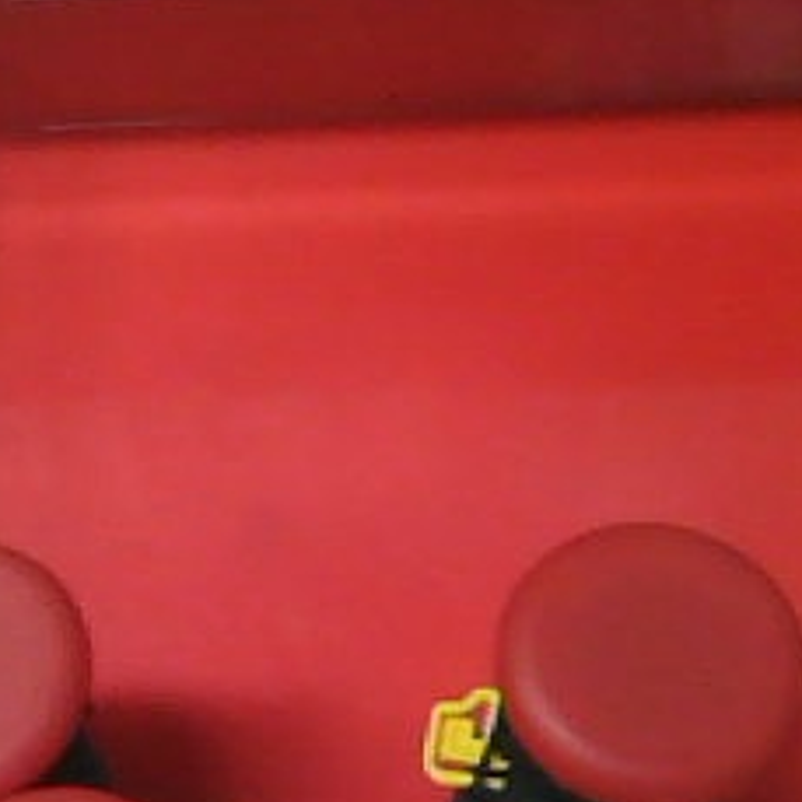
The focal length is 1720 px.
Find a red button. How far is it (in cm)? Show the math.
Location: (653, 649)
Endpoints: (533, 567), (765, 764)
Apparent span = √((765 - 533)² + (764 - 567)²) = 304 px
Actual span ≈ 3.7 cm
Distance = focal length · actual span / apparent span = 1720 · 3.7 / 304 = 20.9 cm
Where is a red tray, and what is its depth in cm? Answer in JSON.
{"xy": [264, 299], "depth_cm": 33.3}
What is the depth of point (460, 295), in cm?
33.0
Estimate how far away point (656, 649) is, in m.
0.216
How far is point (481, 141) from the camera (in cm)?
34.5
